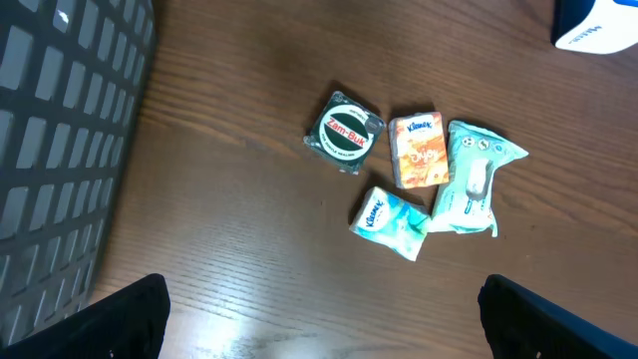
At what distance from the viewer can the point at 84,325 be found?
2.67 inches

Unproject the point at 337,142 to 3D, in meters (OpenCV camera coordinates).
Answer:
(0.016, -0.038, 0.323)

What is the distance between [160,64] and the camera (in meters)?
0.32

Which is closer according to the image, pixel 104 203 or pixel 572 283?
pixel 104 203

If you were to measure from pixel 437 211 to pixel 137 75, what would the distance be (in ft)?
1.03

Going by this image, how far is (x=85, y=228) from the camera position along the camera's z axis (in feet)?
0.81

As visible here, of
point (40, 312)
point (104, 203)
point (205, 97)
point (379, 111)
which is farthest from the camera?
point (379, 111)

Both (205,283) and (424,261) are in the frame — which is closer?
(205,283)

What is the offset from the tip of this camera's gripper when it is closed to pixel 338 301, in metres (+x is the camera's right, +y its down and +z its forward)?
(0.019, 0.098, 0.255)

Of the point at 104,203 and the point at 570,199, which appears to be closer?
the point at 104,203

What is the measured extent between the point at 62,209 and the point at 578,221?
515 millimetres

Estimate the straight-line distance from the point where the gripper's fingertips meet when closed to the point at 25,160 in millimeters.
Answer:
163

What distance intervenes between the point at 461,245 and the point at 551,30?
27.8 centimetres

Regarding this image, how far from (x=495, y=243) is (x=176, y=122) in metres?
0.38

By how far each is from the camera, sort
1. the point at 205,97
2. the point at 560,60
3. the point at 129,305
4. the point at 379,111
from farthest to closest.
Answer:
1. the point at 560,60
2. the point at 379,111
3. the point at 205,97
4. the point at 129,305

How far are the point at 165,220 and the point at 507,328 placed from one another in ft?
1.04

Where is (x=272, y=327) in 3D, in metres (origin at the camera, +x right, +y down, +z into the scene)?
(-0.051, 0.156, 0.341)

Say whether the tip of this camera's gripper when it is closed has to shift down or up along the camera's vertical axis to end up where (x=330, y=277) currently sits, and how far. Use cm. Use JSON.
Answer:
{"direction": "down", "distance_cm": 7.1}

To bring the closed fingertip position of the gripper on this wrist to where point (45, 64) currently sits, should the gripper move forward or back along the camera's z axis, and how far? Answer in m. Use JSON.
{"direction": "forward", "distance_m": 0.060}

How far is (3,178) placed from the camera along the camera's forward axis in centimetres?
14.6

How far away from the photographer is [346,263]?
351mm

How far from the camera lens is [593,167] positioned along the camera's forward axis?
392mm

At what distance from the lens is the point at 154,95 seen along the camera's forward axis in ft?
1.05

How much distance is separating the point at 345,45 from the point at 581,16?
250 mm

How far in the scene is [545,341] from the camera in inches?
2.55

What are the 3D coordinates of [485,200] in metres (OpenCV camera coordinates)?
(0.168, 0.021, 0.329)

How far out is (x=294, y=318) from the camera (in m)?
0.34
